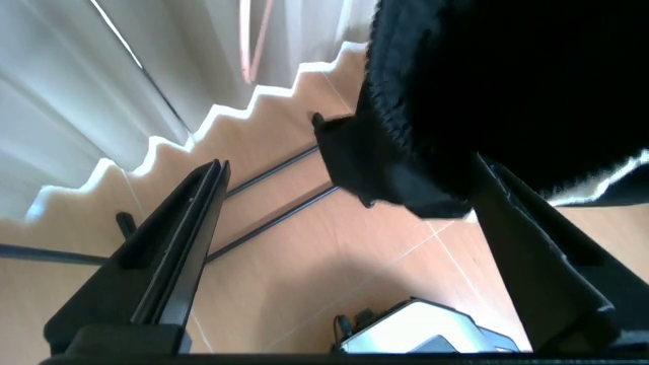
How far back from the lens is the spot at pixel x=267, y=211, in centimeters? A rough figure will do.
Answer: I'd say 120 centimeters.
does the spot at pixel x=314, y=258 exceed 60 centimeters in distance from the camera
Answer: yes
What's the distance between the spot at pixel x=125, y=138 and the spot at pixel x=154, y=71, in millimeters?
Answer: Just about 313 millimeters.
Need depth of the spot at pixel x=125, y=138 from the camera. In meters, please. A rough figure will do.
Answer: I'd say 1.11 meters.
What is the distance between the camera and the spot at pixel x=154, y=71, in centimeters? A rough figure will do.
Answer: 92 centimeters from the camera.
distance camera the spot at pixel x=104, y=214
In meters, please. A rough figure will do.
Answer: Looks like 1.16 meters.
